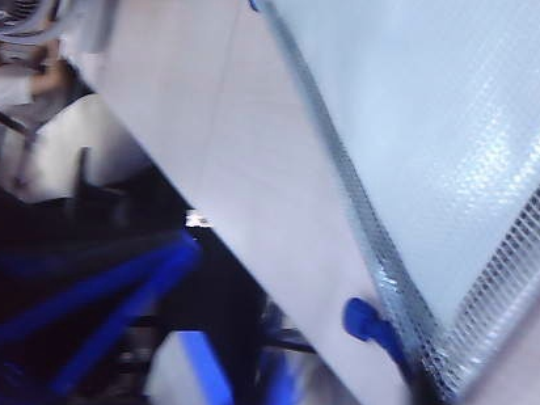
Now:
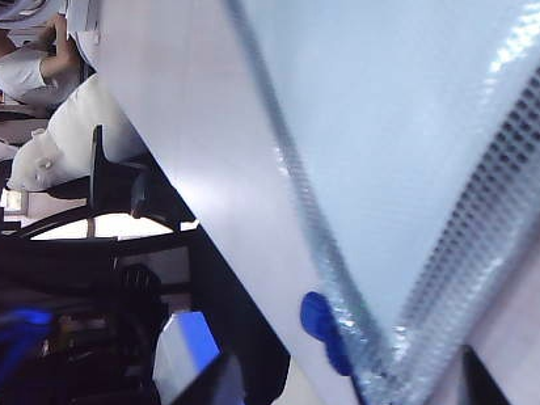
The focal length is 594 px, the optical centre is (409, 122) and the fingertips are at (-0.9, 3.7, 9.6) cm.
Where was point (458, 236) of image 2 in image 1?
[519, 239]
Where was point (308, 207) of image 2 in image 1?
[366, 220]
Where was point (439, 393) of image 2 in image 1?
[487, 376]
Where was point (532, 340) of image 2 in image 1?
out of view
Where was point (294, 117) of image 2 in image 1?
[351, 142]
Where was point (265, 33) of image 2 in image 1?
[322, 69]
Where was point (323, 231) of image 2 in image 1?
[381, 239]
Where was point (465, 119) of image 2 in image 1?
[531, 147]
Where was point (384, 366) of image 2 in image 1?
[438, 352]
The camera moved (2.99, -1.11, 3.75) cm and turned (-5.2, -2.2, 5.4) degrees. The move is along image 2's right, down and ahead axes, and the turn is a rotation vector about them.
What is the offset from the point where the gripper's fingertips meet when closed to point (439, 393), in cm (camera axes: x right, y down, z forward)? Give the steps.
Match in image 1: (487, 376)
Lens distortion: small
With the camera's turn undone = (487, 376) rotated by (5.2, 2.2, -5.4) degrees = (528, 307)
Parallax in x = 528 − 439 = 89 px
Pixels from centre = 528 − 409 = 119 px
Depth = (focal length × move right − pixels from centre × move ahead) / parallax = (594 × 2.99 − 119 × 3.75) / 89 = (1776.06 − 446.25) / 89 = 1329.81 / 89 = 14.9 cm
Right of the camera = (x − centre x) × depth / focal length = (439 − 409) × 14.9 / 594 = 0.8 cm
Down from the camera = (y − centre y) × depth / focal length = (393 − 122) × 14.9 / 594 = 6.8 cm
Offset = (right, down, depth) − fingertips = (0.8, 6.8, 14.9) − (-0.9, 3.7, 9.6) = (1.7, 3.1, 5.3) cm
Between the fingers? no
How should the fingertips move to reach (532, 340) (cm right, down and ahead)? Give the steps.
Match in image 1: out of view, so can't triangulate
Depth by eye ≈ 13.0 cm
Right of the camera = (x − centre x) × depth / focal length = (532 − 409) × 13.0 / 594 = 2.7 cm
Down from the camera = (y − centre y) × depth / focal length = (340 − 122) × 13.0 / 594 = 4.8 cm
Offset = (right, down, depth) − fingertips = (2.7, 4.8, 13.0) − (-0.9, 3.7, 9.6) = (3.6, 1.1, 3.4) cm
Between the fingers? no
